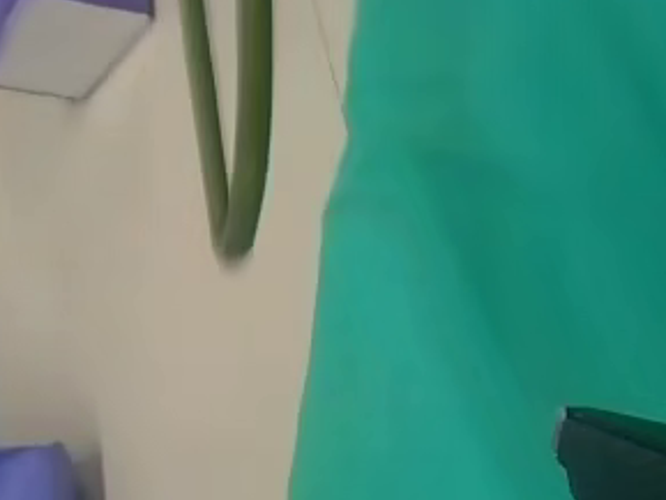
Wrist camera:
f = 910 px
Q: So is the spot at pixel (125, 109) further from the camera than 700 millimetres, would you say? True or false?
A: false
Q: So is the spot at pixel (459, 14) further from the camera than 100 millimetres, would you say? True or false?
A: true
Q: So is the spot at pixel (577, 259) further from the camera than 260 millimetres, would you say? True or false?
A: false
